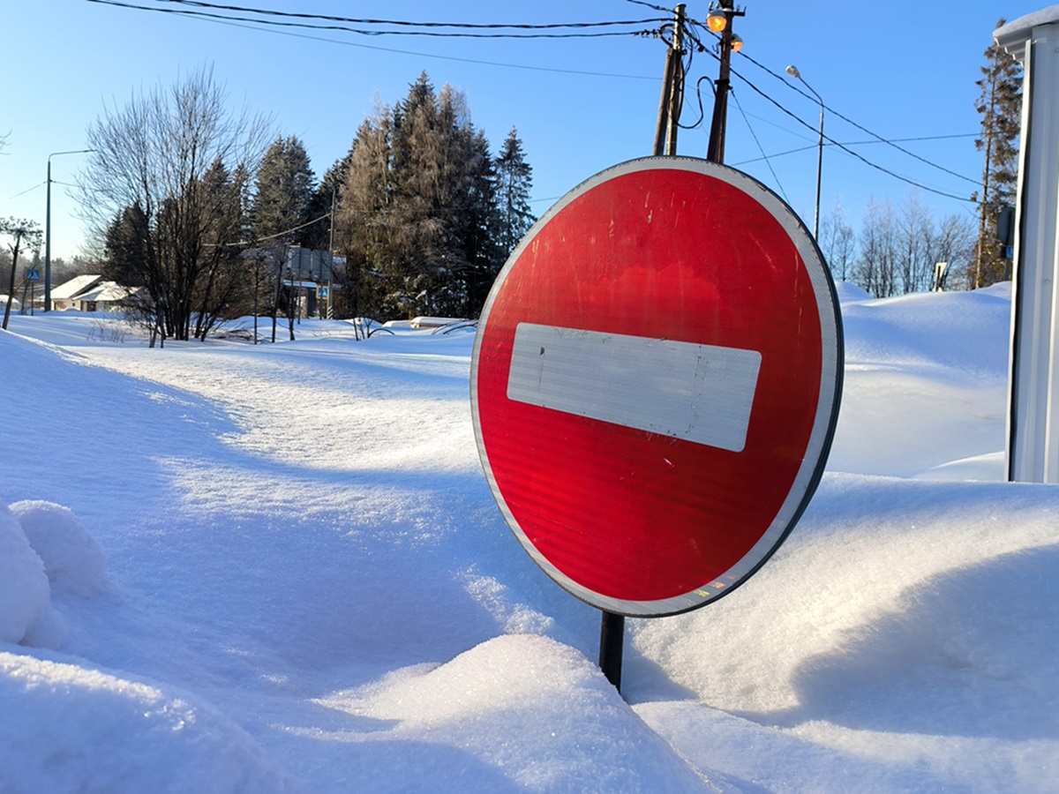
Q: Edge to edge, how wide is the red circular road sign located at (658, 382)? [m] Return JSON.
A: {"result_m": 0.70}
